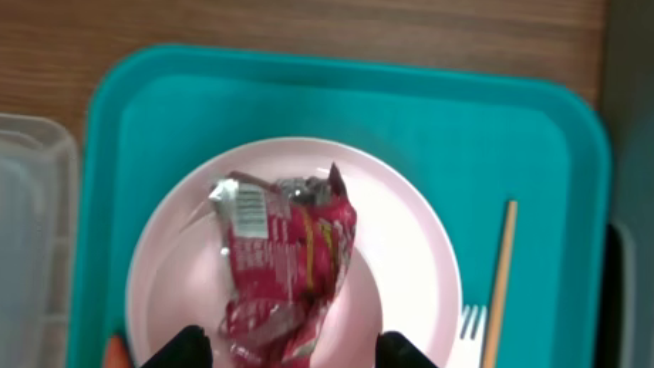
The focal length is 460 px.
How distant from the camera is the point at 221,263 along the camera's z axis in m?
0.263

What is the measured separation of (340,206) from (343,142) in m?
0.085

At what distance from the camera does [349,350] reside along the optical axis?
26.6cm

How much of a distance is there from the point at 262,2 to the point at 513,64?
15.8 centimetres

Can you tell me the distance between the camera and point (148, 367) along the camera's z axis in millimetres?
71

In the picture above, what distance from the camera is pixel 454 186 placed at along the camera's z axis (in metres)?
0.284

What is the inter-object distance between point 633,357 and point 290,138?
0.217 metres

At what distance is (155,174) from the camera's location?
0.267 metres

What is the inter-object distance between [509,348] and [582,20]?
20.8 centimetres

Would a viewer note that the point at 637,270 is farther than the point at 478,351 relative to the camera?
No

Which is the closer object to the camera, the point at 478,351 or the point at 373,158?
the point at 373,158

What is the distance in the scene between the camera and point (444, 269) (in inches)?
10.35

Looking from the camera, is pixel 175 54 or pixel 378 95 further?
pixel 378 95

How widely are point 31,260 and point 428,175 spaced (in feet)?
0.789

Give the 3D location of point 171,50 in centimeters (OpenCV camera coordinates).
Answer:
(-8.8, -7.6, 25.6)

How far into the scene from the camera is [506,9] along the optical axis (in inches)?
11.50

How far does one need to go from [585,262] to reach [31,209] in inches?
12.87

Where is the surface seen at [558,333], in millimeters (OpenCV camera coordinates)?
(139, 90, 288)

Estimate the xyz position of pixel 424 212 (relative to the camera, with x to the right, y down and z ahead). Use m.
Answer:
(0.053, 0.016, 0.258)

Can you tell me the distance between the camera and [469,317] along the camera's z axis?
0.921 feet

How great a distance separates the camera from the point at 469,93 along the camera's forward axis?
27.9cm
